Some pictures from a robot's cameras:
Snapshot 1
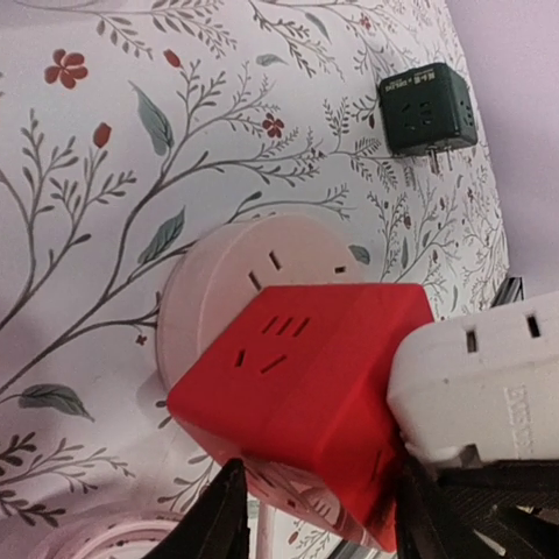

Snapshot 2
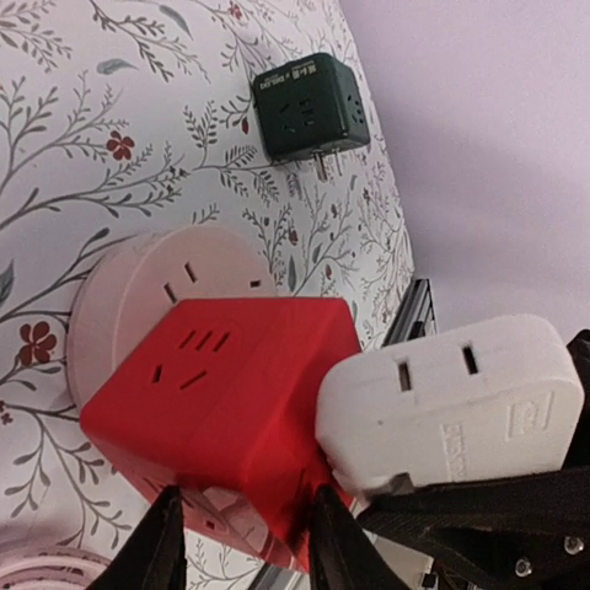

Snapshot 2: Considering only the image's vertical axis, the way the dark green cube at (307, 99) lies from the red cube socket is up.
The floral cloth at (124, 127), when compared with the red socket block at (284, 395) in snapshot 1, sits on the left.
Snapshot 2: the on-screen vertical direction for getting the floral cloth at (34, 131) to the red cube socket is down
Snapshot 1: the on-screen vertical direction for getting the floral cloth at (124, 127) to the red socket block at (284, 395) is down
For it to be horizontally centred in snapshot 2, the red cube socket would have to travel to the right.
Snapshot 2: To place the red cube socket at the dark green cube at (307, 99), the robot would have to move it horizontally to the right in the image.
